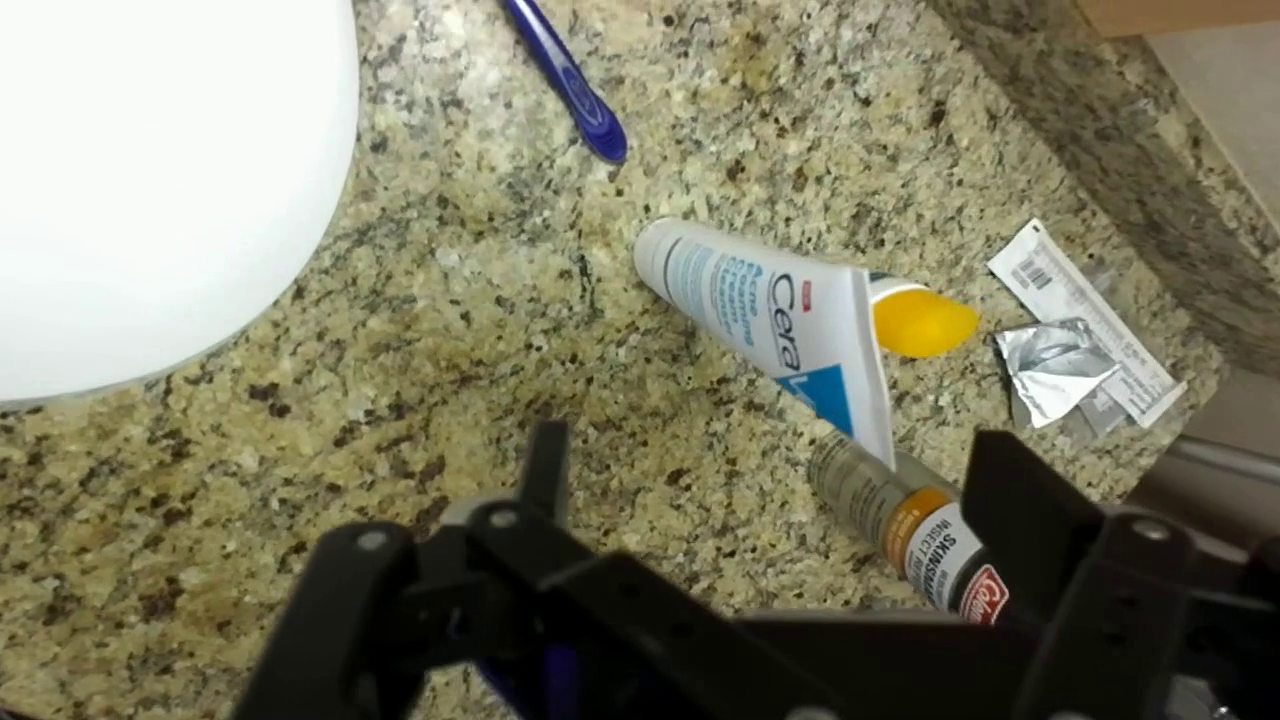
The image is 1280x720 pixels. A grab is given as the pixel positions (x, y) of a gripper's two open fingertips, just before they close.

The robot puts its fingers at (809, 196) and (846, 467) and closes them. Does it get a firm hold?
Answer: Yes

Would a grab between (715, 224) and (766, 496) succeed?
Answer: No

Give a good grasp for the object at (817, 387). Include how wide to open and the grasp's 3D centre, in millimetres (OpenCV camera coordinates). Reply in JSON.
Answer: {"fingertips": [[788, 223], [843, 453]], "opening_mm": 77, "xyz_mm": [53, -5, 218]}

